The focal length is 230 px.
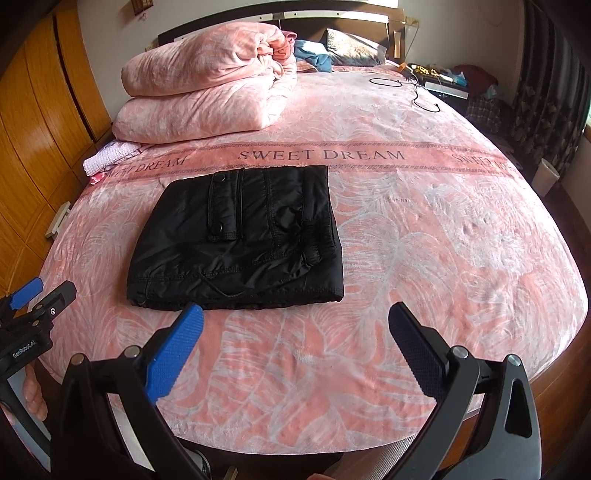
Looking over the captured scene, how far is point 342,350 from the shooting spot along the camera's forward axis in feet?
0.861

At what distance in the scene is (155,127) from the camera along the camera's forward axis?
0.581 metres

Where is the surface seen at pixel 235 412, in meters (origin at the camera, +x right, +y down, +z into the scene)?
(-0.077, 0.212, 0.217)

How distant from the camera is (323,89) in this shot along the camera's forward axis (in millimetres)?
840

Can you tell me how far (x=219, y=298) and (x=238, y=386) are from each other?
0.393 ft

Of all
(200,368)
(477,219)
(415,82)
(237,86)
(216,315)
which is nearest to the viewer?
(200,368)

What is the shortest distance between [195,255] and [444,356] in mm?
290

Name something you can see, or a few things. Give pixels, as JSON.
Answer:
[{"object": "bin", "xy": [547, 177]}, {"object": "black cable", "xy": [416, 84]}]

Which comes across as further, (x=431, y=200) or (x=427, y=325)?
(x=431, y=200)

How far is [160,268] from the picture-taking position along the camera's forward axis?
0.262 metres

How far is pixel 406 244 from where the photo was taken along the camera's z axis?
0.345 meters

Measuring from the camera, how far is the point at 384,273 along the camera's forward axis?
1.054 ft

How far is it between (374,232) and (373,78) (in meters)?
1.122

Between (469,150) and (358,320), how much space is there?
0.654 metres

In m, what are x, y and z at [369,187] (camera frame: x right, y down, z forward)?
(0.146, -0.111, 0.430)

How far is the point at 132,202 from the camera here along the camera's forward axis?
0.483 m

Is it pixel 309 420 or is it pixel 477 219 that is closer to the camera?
pixel 309 420

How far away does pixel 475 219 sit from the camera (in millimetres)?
363
